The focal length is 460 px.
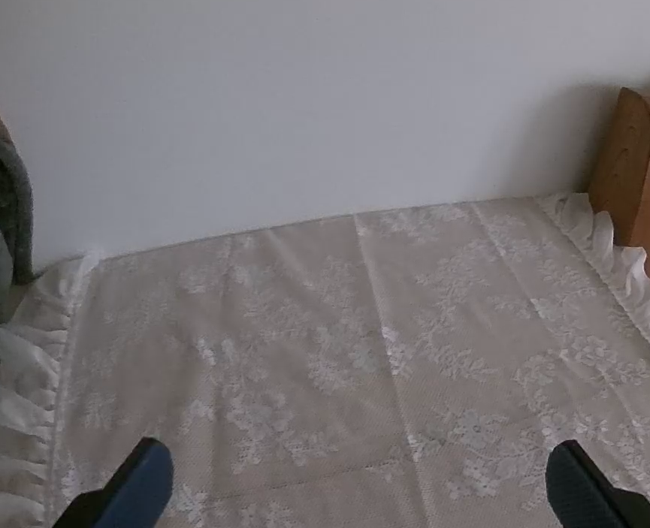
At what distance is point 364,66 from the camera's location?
1.448 ft

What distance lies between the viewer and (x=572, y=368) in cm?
37.5

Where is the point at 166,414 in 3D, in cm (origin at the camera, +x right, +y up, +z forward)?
(-13.2, -11.9, 34.9)

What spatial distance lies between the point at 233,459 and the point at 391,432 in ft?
0.405

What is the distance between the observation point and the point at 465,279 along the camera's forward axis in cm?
46.4

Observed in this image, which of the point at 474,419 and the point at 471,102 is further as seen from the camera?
the point at 471,102

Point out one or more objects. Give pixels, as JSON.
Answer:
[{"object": "lace cloth", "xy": [367, 435]}]

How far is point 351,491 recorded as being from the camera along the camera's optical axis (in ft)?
0.982

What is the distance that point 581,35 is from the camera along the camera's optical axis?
445 millimetres

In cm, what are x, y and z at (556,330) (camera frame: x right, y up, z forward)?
(22.6, -6.1, 40.9)

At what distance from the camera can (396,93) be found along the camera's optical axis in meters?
0.466

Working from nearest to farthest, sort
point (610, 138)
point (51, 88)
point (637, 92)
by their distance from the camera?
point (51, 88)
point (637, 92)
point (610, 138)

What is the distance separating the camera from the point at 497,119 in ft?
1.648

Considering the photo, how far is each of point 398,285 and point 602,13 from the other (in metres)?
0.423

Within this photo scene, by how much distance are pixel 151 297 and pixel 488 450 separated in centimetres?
34.9

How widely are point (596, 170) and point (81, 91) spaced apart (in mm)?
616

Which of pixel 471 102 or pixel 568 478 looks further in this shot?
pixel 471 102

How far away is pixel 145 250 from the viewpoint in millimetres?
506
